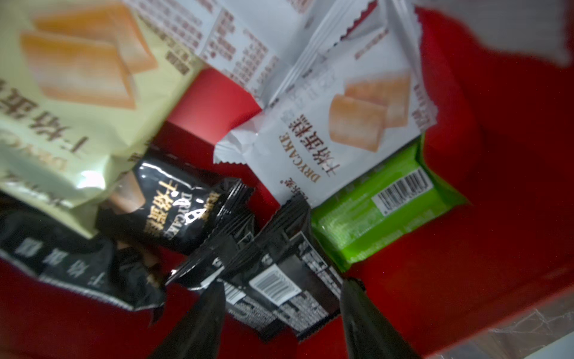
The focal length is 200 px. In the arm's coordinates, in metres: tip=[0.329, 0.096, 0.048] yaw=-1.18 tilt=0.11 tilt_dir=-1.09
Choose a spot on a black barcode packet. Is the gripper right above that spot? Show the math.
Black barcode packet: pixel (279, 295)
Spot straight below the gripper: (282, 283)
Offset right in the picture ≈ -0.001 m
Offset up in the picture ≈ -0.007 m
Picture right, in the arm's axes = (cos(yaw), sin(yaw)) = (cos(-1.18), sin(-1.18)) = (0.381, -0.925)
Picture up, in the arm's axes = (-sin(yaw), cos(yaw)) = (0.925, 0.381)
Move = offset right × picture right + offset up × picture up = -0.001 × (0.381, -0.925) + (-0.007) × (0.925, 0.381) = (-0.007, -0.002) m
Goal = tip + move = (0.329, 0.096) + (-0.007, -0.002) = (0.322, 0.094) m
Length of the move = √((-0.007)² + (-0.002)²) = 0.007 m
Lined up (within 0.02 m)? 0.007 < 0.02, so yes
